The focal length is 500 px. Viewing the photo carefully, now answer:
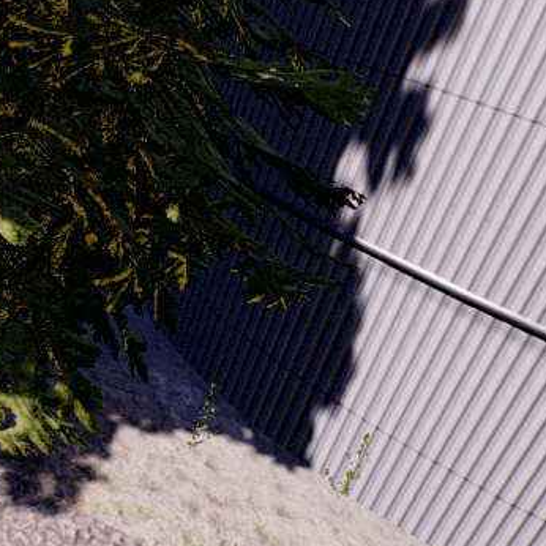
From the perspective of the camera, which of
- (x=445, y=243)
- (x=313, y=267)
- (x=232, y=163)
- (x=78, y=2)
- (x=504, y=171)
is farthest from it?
(x=232, y=163)

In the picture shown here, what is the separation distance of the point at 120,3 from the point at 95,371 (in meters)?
4.14

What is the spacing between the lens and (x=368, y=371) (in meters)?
5.69

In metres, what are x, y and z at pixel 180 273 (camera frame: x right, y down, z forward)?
(-0.92, 0.03, 5.20)

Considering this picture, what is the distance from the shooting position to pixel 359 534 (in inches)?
209

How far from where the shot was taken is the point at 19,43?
12.7 feet

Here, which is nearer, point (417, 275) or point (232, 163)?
point (417, 275)

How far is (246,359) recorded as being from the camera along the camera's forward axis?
6744 mm

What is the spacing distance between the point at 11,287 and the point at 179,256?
5.60 feet

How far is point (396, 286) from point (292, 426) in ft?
7.43

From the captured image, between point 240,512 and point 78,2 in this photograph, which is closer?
point 78,2

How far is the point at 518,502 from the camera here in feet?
16.6

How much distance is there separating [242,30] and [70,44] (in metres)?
1.90

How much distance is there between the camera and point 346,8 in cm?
591

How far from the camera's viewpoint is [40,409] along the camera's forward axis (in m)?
4.52

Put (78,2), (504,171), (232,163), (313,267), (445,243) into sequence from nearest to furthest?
(78,2) → (504,171) → (445,243) → (313,267) → (232,163)

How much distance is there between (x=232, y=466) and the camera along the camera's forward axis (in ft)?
18.6

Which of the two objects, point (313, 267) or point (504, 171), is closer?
point (504, 171)

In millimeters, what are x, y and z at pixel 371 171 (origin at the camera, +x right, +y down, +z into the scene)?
(1099, -1093, 5611)

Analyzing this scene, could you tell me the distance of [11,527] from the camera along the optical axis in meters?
3.94

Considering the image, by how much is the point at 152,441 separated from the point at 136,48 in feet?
12.9

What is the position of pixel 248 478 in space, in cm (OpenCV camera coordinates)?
(-27, 235, 557)

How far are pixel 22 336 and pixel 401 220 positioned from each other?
3980mm
